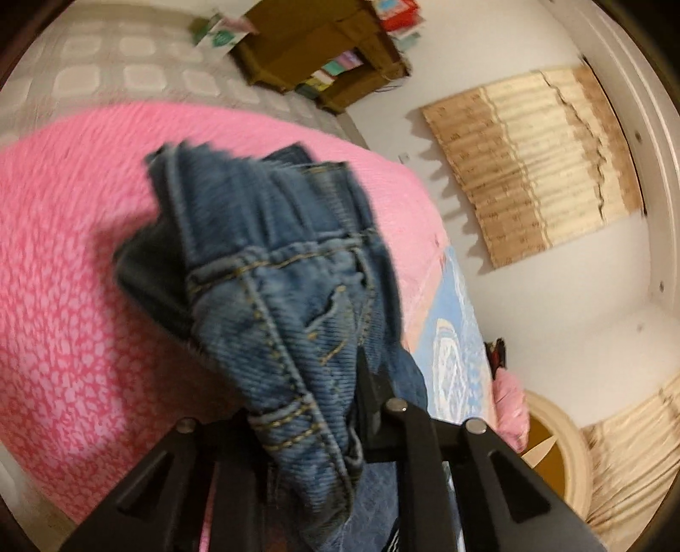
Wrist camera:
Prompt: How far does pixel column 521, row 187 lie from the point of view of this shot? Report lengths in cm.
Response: 158 centimetres

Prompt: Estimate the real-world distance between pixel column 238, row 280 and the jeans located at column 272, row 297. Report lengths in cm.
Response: 1 centimetre

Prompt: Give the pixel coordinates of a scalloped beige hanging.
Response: column 531, row 161

